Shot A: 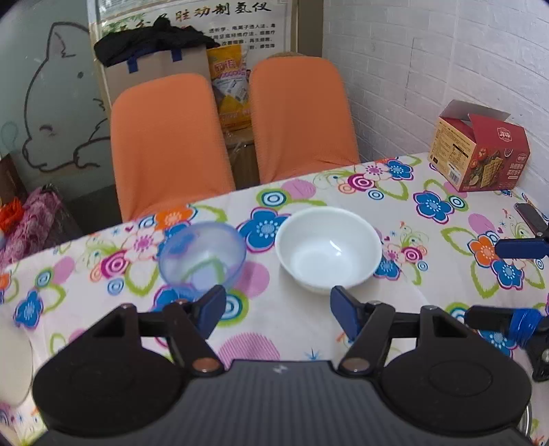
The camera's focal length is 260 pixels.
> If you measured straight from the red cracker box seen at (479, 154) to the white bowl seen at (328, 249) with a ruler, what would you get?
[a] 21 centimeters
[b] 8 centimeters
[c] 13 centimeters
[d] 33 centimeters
d
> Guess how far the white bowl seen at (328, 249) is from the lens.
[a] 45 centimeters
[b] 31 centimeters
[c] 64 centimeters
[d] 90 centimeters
b
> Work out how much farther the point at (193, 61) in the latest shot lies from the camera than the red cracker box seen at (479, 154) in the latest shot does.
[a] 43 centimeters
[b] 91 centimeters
a
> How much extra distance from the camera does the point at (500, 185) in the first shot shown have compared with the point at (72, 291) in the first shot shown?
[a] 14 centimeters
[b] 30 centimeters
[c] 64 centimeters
a
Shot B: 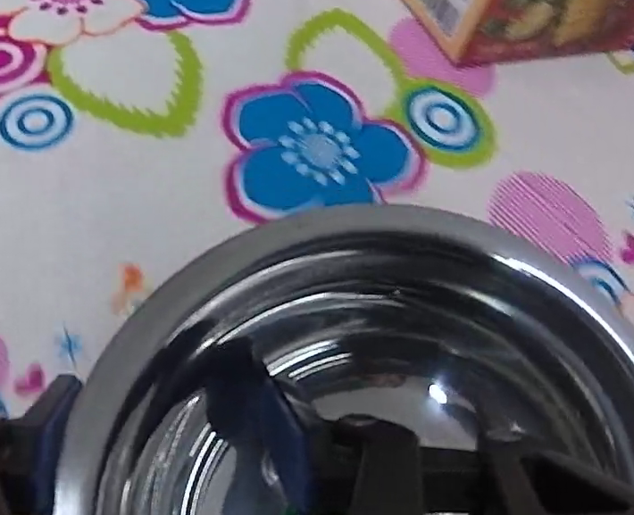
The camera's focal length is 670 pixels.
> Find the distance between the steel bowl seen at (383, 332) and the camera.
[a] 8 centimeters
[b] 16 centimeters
b
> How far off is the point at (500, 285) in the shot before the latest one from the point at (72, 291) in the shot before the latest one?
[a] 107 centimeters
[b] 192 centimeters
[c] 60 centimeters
c
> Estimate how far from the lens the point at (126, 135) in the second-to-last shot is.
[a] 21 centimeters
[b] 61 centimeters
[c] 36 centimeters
b
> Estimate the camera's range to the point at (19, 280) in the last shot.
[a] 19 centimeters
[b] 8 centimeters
a
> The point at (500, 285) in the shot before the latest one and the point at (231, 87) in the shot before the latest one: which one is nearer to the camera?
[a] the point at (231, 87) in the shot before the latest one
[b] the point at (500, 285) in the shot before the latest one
b
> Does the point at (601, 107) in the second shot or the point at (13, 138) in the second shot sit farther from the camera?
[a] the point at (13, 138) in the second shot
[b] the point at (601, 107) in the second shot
b
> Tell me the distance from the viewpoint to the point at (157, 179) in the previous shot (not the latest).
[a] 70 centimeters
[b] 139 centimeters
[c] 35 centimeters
a
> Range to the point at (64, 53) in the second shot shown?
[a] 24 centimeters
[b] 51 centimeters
a
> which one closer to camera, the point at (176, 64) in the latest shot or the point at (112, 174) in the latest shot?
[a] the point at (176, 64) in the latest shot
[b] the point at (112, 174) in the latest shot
b
